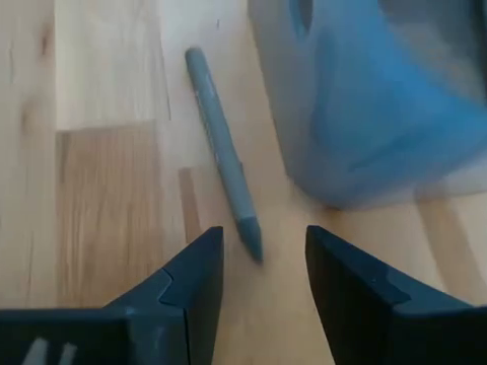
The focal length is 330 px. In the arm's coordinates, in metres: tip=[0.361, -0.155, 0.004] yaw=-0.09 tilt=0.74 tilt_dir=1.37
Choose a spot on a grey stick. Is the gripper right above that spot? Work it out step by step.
Grey stick: pixel (229, 163)
Going straight down, the gripper lands at: (263, 244)
Gap right in the image ≈ -0.013 m
Gap up in the image ≈ 0.031 m
Image right, in the arm's axes = (cos(yaw), sin(yaw)) = (cos(-0.09), sin(-0.09)) = (0.996, -0.090)
Image up, in the arm's axes = (-sin(yaw), cos(yaw)) = (0.090, 0.996)
Move = gap right × image right + gap up × image up = -0.013 × (0.996, -0.090) + 0.031 × (0.090, 0.996) = (-0.010, 0.032) m
Goal = tip + move = (0.361, -0.155) + (-0.010, 0.032) = (0.351, -0.123) m
Length of the move = √((-0.010)² + 0.032²) = 0.034 m
Lined up (within 0.02 m)? 0.034 ≥ 0.02, so no
